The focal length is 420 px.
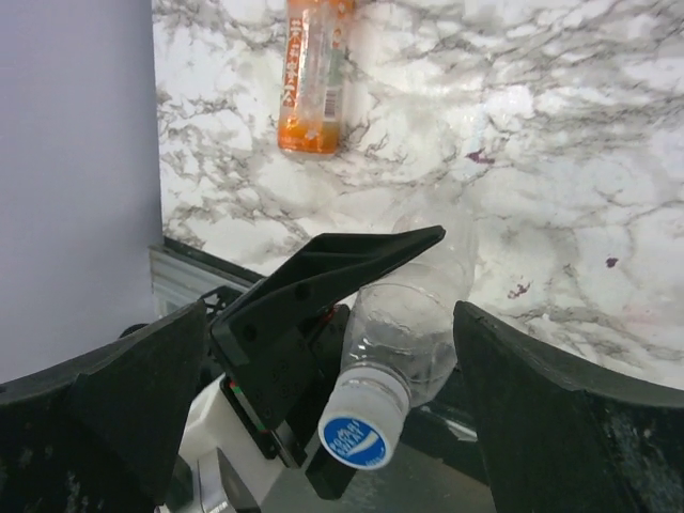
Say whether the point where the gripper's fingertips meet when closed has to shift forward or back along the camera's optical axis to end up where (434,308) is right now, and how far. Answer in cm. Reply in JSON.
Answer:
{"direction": "forward", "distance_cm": 4.5}

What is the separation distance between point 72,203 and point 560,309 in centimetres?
67.3

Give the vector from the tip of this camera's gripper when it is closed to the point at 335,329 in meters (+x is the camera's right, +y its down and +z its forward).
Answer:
(0.000, 0.023, 0.104)

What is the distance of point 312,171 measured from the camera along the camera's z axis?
51.6cm

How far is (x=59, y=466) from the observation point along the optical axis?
7.3 centimetres

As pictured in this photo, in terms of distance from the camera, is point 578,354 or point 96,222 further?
point 96,222

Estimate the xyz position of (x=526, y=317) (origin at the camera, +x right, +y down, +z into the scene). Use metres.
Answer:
(0.178, 0.057, 0.410)

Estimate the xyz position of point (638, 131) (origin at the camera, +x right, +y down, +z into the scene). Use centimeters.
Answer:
(23.1, -10.0, 32.5)

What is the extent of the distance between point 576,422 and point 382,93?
42.2 cm

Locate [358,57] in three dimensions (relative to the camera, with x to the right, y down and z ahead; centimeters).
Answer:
(1.4, -21.6, 44.5)

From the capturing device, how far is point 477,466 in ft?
1.569

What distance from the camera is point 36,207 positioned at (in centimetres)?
59.1

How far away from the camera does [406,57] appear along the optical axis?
415 millimetres

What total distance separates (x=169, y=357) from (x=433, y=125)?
14.44 inches

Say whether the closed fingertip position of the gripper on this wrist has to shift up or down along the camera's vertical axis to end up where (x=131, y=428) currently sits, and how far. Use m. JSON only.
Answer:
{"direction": "down", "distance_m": 0.020}

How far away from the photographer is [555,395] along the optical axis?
77mm

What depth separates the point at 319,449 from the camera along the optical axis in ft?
0.693

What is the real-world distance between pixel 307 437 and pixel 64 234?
1.948 feet

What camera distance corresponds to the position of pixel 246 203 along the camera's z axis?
59.7cm

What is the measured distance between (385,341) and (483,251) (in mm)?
268

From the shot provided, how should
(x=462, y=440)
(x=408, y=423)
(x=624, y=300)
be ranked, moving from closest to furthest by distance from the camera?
(x=624, y=300)
(x=462, y=440)
(x=408, y=423)

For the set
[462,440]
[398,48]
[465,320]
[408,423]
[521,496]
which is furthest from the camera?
[408,423]

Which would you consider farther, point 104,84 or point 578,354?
point 104,84

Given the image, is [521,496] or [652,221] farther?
[652,221]

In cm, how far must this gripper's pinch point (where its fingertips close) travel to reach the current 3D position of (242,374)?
6.8

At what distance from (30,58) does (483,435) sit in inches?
27.33

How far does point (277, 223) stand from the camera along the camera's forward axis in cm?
57.1
